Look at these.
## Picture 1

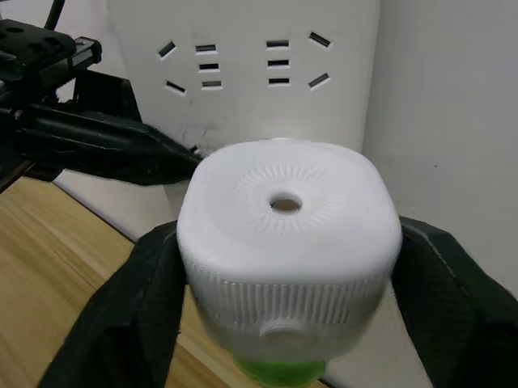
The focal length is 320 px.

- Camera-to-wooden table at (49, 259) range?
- around 394 mm
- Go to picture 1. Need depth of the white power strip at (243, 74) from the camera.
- around 109 mm
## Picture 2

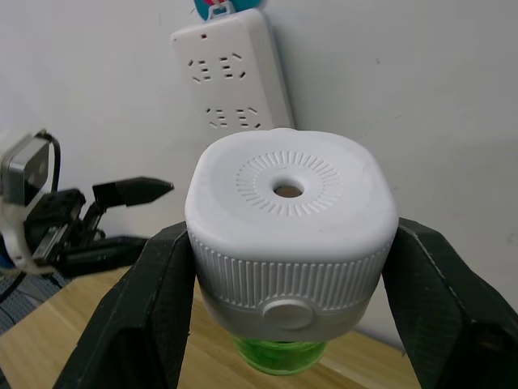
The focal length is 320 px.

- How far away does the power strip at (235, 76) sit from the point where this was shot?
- around 224 mm
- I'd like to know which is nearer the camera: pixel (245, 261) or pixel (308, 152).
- pixel (245, 261)
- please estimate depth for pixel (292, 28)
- around 217 mm
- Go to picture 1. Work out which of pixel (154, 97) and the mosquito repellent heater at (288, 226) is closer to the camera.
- the mosquito repellent heater at (288, 226)
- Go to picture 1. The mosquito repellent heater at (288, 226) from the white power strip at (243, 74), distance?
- around 61 mm
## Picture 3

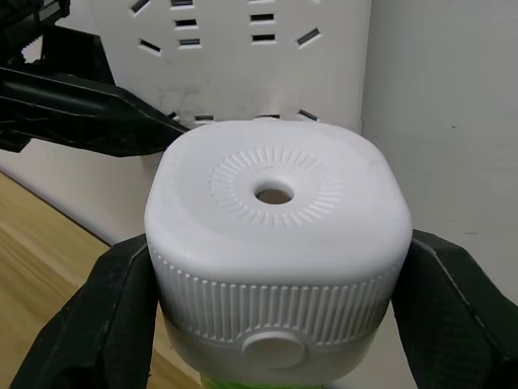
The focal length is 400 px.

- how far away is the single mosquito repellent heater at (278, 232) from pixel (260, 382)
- around 34 mm
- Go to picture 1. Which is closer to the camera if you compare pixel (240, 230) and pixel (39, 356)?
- pixel (240, 230)
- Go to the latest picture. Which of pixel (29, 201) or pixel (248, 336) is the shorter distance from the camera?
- pixel (248, 336)
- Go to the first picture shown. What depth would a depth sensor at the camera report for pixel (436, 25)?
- around 109 mm
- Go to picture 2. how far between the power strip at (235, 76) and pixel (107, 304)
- around 194 mm
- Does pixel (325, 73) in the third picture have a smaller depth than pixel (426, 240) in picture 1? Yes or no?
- no
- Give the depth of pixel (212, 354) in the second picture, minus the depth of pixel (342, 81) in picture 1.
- 293 mm
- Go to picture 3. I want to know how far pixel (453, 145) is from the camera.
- around 157 mm
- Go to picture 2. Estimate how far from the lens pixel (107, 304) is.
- around 62 mm
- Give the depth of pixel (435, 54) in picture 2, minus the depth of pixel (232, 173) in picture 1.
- 89 mm
